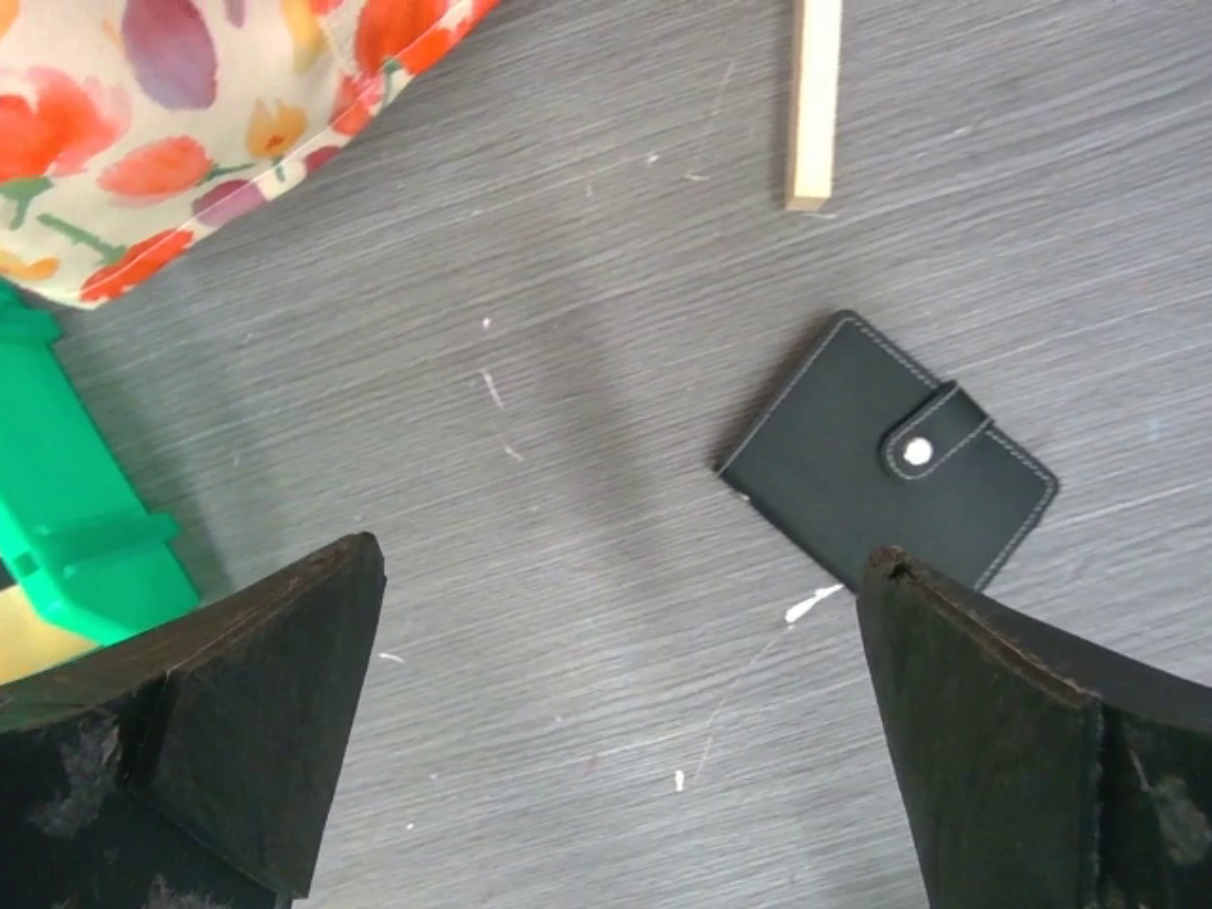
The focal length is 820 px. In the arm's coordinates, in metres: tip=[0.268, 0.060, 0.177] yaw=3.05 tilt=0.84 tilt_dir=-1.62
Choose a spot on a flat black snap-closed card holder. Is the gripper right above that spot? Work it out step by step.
Flat black snap-closed card holder: pixel (887, 455)
Spot straight below the gripper: (644, 495)
Offset right in the picture: about 0.087 m
Offset up in the picture: about 0.016 m
Picture right, in the arm's axes = (cos(yaw), sin(yaw)) = (cos(3.05), sin(3.05)) = (-0.996, 0.091)
Picture up, in the arm's axes = (-sin(yaw), cos(yaw)) = (-0.091, -0.996)
Move = offset right * picture right + offset up * picture up = 0.087 * (-0.996, 0.091) + 0.016 * (-0.091, -0.996) = (-0.088, -0.008) m
New position = tip + move = (0.268, 0.060) + (-0.088, -0.008) = (0.180, 0.052) m
Distance to move = sqrt((-0.088)^2 + (-0.008)^2) = 0.088 m
Lined up (within 0.02 m)? 0.088 >= 0.02, so no
